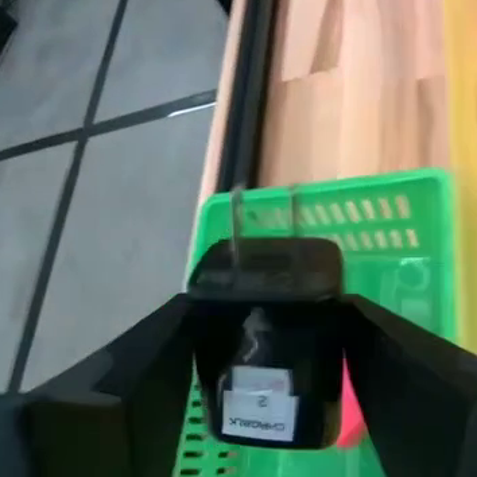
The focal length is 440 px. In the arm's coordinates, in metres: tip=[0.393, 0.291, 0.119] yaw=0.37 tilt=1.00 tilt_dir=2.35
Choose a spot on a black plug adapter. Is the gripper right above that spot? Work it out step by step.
Black plug adapter: at (262, 283)
Going straight down, the gripper lands at: (272, 314)
Error right in the picture ≈ 0.008 m, ignoring height (the point only appears left of the landing spot because of the viewpoint)
Error up in the picture ≈ -0.001 m
Picture right, in the arm's axes = (cos(yaw), sin(yaw)) = (cos(0.37), sin(0.37)) = (0.932, 0.362)
Picture up, in the arm's axes = (-sin(yaw), cos(yaw)) = (-0.362, 0.932)
Move = error right * picture right + error up * picture up = 0.008 * (0.932, 0.362) + (-0.001) * (-0.362, 0.932) = (0.008, 0.002) m
New position = tip + move = (0.393, 0.291) + (0.008, 0.002) = (0.401, 0.293) m
Distance to move = sqrt(0.008^2 + 0.002^2) = 0.008 m
Lined up (within 0.02 m)? 0.008 < 0.02, so yes
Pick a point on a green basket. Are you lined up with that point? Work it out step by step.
Green basket: at (338, 223)
Going straight down, the gripper lands at: (272, 314)
Error right in the picture ≈ -0.003 m
Error up in the picture ≈ 0.071 m
Picture right, in the arm's axes = (cos(yaw), sin(yaw)) = (cos(0.37), sin(0.37)) = (0.932, 0.362)
Picture up, in the arm's axes = (-sin(yaw), cos(yaw)) = (-0.362, 0.932)
Move = error right * picture right + error up * picture up = -0.003 * (0.932, 0.362) + 0.071 * (-0.362, 0.932) = (-0.028, 0.065) m
New position = tip + move = (0.393, 0.291) + (-0.028, 0.065) = (0.365, 0.356) m
Distance to move = sqrt((-0.028)^2 + 0.065^2) = 0.071 m
Lined up (within 0.02 m)? 0.071 >= 0.02, so no
